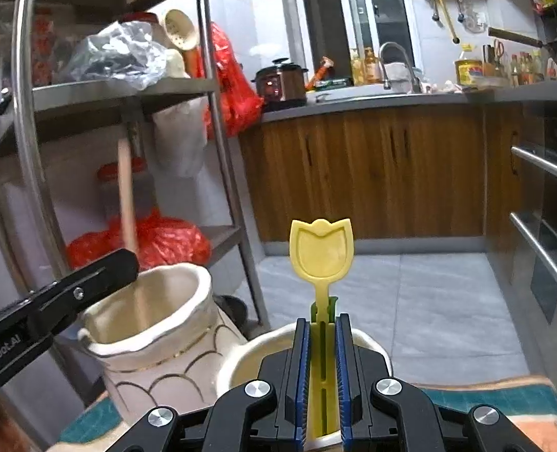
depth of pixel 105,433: 23 cm.
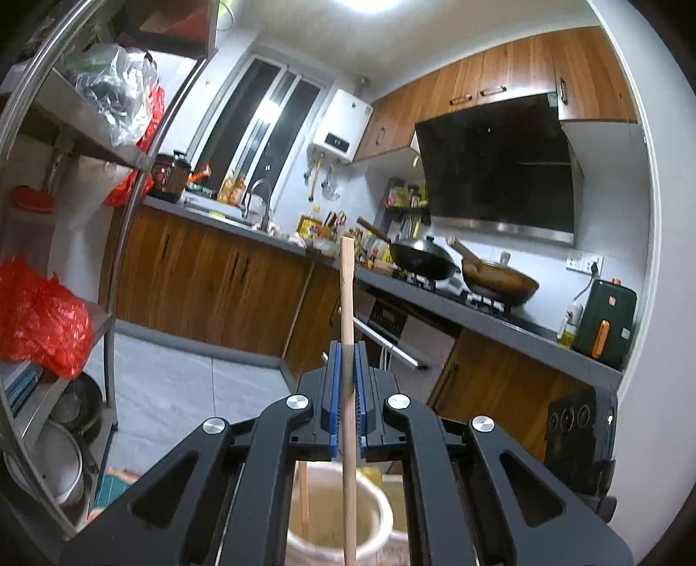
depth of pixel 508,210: 104 cm.
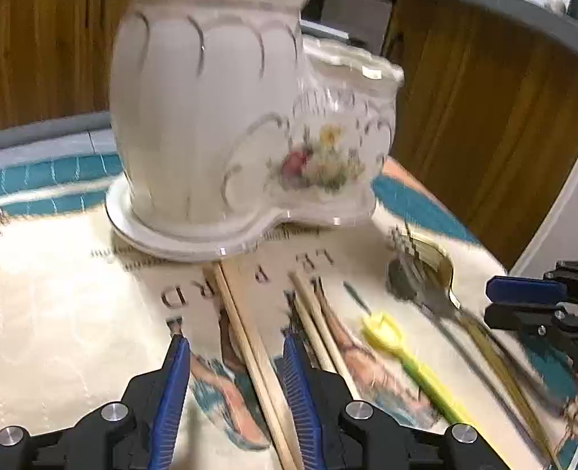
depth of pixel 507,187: 48 cm.
